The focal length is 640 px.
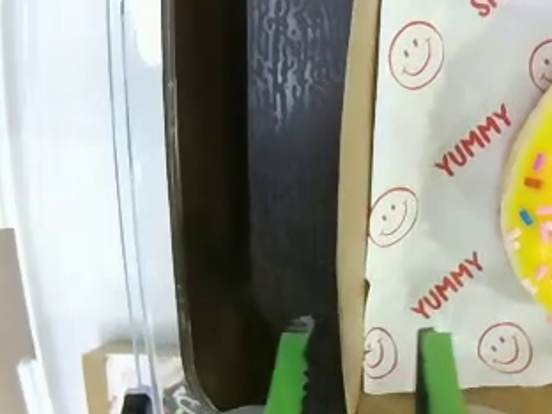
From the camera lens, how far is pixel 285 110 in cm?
19.6

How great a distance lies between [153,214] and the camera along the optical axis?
40.0 cm

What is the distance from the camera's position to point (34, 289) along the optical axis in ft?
1.352

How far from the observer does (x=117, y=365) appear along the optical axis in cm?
43.1

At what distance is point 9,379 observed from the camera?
0.455 meters

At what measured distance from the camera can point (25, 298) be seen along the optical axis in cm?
40.8

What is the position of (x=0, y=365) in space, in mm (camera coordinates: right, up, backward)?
(-213, -119, -451)

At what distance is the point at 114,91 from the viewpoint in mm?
376

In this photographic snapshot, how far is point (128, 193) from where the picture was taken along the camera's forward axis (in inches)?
15.56

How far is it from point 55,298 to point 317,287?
0.268 meters

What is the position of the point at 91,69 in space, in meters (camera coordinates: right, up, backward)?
(-0.113, 0.083, -0.372)

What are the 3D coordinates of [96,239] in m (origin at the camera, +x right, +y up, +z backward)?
(-0.117, -0.021, -0.406)

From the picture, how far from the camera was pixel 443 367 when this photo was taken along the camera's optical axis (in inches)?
5.23
